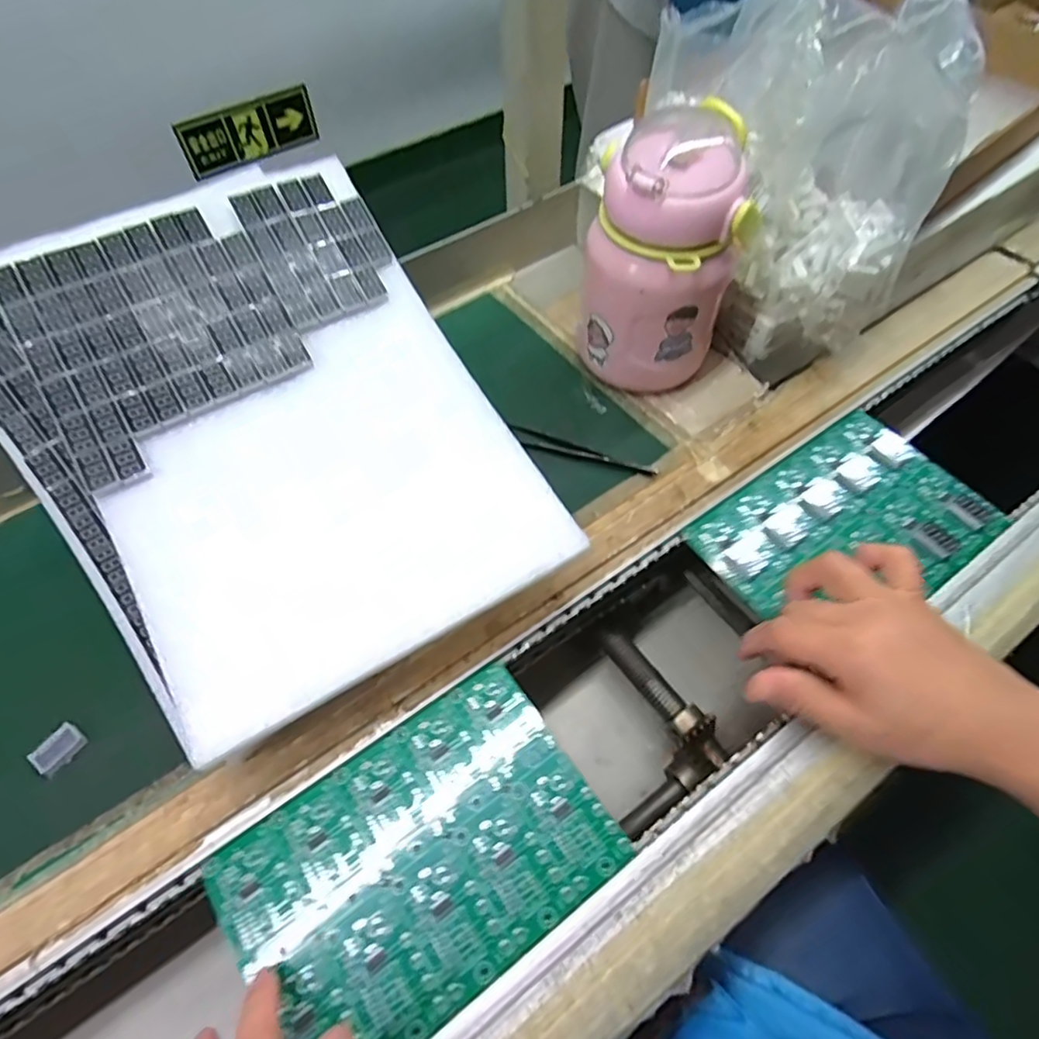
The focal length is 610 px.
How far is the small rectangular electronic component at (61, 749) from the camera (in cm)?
32.6
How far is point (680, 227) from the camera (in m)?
0.37
